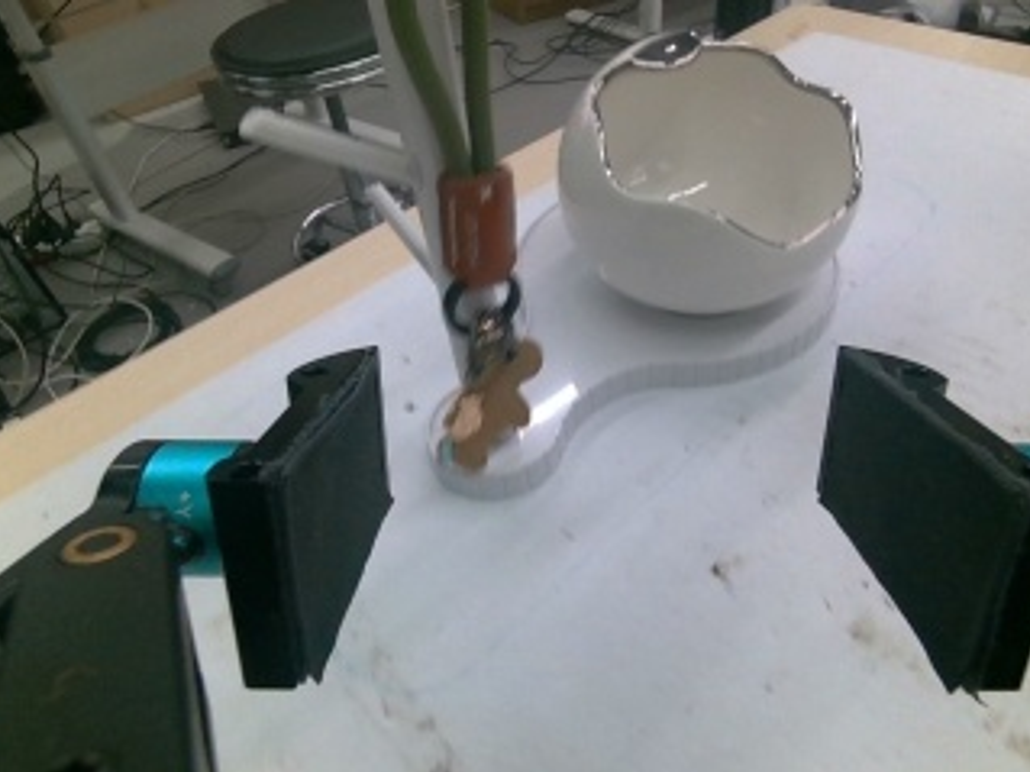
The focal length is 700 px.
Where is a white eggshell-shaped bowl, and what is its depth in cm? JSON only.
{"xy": [711, 146], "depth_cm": 35.3}
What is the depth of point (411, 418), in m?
0.322
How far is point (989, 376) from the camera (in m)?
0.314
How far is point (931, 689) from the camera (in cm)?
22.3
